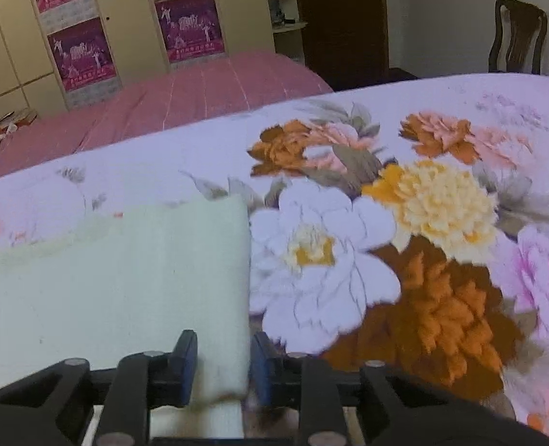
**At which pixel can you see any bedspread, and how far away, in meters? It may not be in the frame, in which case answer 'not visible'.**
(425, 241), 0.238 m

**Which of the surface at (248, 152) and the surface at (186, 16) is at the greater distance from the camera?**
the surface at (186, 16)

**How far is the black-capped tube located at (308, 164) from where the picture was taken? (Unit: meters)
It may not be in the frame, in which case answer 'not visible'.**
not visible

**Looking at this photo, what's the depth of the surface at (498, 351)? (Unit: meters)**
0.164 m

